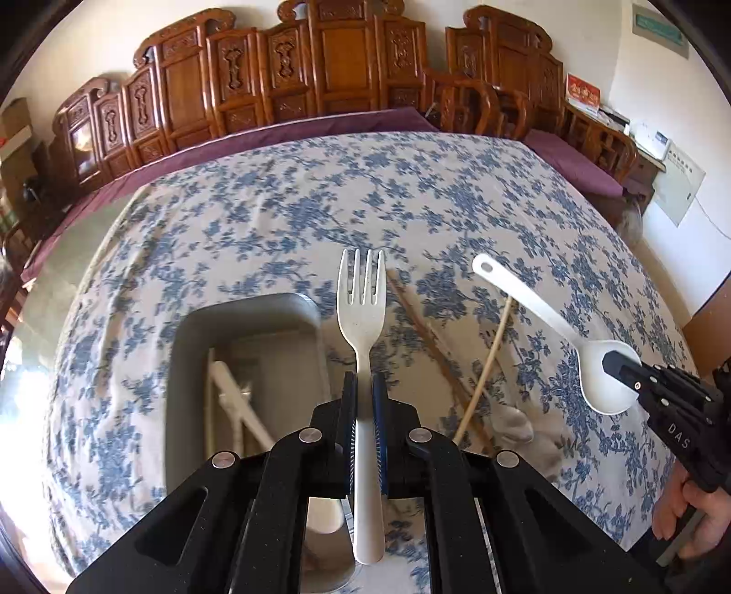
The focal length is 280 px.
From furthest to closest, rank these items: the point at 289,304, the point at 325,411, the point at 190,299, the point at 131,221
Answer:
the point at 131,221 > the point at 190,299 > the point at 289,304 > the point at 325,411

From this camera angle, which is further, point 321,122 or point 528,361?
point 321,122

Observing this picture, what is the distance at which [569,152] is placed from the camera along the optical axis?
2.757ft

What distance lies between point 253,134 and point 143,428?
1.09 metres

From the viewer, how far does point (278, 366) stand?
9.12 inches

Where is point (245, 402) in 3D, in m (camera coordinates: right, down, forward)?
(-0.091, 0.069, 0.192)

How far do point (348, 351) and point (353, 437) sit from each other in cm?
15.7

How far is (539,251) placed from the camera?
1.046ft

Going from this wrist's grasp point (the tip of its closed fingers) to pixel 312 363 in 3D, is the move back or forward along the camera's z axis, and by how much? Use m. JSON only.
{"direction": "forward", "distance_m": 0.103}

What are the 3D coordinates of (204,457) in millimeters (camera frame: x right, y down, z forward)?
(-131, 120, 180)

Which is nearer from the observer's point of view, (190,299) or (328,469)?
(328,469)

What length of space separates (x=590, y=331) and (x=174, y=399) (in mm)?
412

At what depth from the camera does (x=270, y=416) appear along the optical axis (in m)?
0.21

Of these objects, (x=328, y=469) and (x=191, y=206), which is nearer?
(x=328, y=469)

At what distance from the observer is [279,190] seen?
395mm

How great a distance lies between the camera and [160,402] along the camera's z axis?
208 mm

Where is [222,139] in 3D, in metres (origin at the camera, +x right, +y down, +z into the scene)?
(-0.596, -0.714, 0.900)

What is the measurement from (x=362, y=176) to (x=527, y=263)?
0.28 metres

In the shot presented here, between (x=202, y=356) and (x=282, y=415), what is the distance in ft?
0.31

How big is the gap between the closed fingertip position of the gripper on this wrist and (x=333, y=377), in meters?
0.10

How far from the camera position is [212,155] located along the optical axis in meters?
0.81

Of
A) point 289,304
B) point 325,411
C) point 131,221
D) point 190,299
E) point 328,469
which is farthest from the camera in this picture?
point 131,221

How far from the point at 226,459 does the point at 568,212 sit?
0.56 m

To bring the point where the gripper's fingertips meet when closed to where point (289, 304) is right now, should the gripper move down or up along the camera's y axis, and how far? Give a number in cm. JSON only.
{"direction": "up", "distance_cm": 3.9}

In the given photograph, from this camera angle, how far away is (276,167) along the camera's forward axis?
1.462 feet

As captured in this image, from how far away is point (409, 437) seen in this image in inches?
3.11

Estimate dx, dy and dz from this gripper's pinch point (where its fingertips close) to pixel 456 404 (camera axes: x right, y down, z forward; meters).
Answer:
(0.075, 0.042, 0.082)
